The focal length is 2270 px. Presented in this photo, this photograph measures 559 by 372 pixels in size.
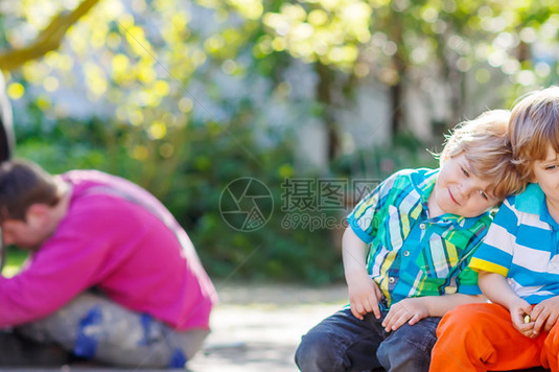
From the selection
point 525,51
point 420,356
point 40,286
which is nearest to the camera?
point 420,356

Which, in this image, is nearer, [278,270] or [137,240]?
[137,240]

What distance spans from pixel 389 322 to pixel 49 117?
23531 millimetres

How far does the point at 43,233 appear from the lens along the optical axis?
394 inches

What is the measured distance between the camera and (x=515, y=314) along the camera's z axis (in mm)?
5625

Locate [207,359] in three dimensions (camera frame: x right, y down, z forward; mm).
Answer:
(-352, 850, 11099)

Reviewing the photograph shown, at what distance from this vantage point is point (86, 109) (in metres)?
30.0

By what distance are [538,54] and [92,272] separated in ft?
60.6

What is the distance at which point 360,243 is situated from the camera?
630 centimetres

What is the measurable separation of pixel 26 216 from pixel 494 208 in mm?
4018

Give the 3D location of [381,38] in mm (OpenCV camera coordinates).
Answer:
(1092, -1577, 24239)

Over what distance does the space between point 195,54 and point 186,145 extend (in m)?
0.95

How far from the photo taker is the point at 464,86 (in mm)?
23243

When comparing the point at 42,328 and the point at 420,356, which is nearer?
the point at 420,356

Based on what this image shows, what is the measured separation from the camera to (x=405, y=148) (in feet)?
74.0

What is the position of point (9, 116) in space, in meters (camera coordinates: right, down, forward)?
(-1.35, -0.35, 11.43)

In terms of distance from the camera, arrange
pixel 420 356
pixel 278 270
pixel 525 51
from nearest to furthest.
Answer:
pixel 420 356
pixel 278 270
pixel 525 51

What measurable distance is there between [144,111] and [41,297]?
12.8 metres

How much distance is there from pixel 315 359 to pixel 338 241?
16324 mm

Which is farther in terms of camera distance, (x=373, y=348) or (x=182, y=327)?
(x=182, y=327)

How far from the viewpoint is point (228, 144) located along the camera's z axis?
77.2 ft

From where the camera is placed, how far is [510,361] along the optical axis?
18.9 ft

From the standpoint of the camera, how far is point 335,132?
83.1ft
